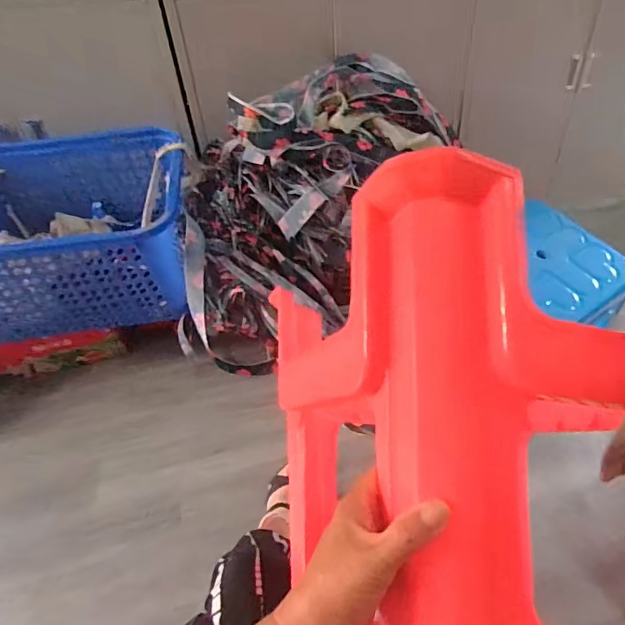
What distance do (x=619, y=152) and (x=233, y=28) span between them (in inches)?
62.61

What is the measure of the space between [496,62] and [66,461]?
1638mm

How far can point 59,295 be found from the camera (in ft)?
3.487

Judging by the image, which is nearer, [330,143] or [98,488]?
[98,488]

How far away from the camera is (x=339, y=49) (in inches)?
50.92

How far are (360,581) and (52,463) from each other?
105.5 cm

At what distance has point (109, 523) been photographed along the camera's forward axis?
974mm

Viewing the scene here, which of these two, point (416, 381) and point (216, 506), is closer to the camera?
point (416, 381)

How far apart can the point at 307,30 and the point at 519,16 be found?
0.653m

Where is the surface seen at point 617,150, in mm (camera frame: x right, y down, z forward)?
(1260, -668, 1814)

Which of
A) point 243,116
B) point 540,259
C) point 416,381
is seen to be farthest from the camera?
point 243,116

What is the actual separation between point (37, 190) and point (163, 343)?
568 millimetres

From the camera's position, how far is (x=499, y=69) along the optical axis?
1427mm

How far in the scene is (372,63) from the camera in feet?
3.910

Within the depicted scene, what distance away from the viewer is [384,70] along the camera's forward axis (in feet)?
3.946

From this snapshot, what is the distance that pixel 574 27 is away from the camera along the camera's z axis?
54.34 inches

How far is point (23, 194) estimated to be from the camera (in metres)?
1.316

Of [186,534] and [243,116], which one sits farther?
[243,116]

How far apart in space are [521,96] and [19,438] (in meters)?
1.800

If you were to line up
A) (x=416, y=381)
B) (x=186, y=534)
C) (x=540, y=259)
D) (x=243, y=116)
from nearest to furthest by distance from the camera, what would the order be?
(x=416, y=381) < (x=540, y=259) < (x=186, y=534) < (x=243, y=116)

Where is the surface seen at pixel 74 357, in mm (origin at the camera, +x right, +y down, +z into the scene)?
(-624, 117, 1253)

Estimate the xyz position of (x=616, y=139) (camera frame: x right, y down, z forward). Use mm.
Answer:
(1243, -708, 1795)

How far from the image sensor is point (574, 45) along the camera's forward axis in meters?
1.418
